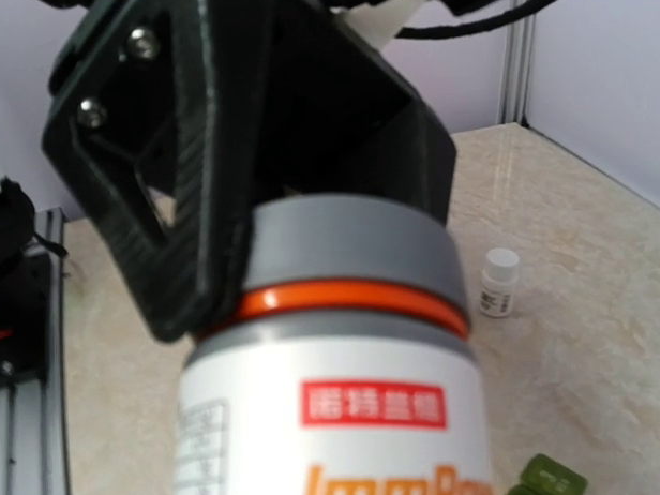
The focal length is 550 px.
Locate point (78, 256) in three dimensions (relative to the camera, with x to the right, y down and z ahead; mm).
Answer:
(-295, 10, 608)

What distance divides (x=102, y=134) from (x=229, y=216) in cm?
5.4

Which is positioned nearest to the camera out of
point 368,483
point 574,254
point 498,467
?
point 368,483

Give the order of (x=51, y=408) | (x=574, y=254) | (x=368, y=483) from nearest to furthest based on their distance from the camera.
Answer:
(x=368, y=483)
(x=51, y=408)
(x=574, y=254)

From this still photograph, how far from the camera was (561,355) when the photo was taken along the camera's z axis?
1.479 ft

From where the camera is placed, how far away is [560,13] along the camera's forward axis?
75.6 centimetres

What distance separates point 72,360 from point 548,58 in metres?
0.79

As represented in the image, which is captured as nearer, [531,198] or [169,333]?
[169,333]

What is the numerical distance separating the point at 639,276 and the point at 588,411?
204mm

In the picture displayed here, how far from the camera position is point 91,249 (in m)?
0.62

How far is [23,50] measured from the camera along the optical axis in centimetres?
58.7

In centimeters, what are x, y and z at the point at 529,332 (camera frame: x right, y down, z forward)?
(18.1, 7.7, 47.6)

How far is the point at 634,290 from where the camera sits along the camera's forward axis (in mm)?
513

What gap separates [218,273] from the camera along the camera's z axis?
0.08m

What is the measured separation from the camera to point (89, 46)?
0.12 metres

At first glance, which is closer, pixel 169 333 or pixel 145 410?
pixel 169 333

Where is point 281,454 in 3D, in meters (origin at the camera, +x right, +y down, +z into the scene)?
(-0.006, 0.025, 0.063)

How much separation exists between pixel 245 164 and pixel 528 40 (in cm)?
88.3

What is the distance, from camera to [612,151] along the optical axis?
0.74m

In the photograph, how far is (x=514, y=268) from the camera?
0.47 meters

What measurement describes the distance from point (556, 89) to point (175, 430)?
0.75 m

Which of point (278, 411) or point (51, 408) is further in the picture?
point (51, 408)

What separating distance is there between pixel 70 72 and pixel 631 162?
764 millimetres
